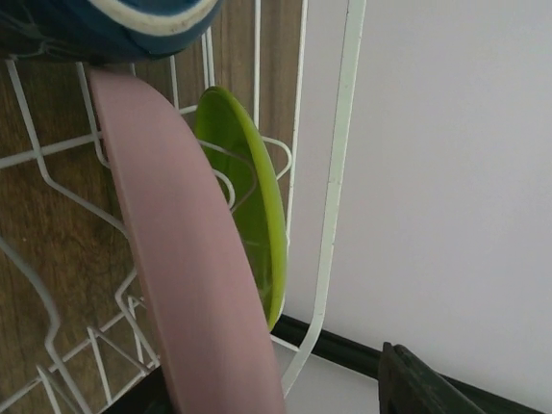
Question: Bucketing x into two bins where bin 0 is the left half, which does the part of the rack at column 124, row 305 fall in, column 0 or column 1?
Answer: Column 0

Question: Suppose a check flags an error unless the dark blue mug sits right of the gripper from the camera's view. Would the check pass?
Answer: No

